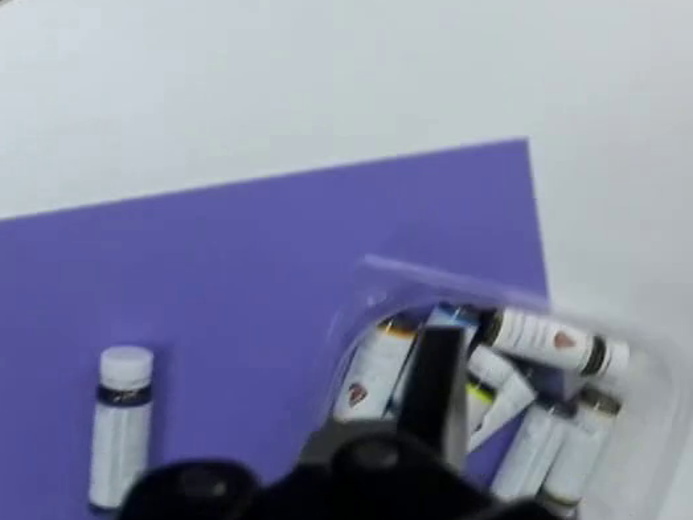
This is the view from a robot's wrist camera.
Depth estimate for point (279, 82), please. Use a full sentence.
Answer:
Relative to the camera, point (279, 82) sits at a depth of 45.8 cm.
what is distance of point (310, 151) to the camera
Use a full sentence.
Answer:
The distance between the camera and point (310, 151) comes out to 46.7 cm.
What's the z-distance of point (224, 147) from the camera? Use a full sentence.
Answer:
Seen from the camera, point (224, 147) lies at a depth of 46.3 cm.
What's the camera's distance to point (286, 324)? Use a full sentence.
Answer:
Relative to the camera, point (286, 324) sits at a depth of 48.7 cm.
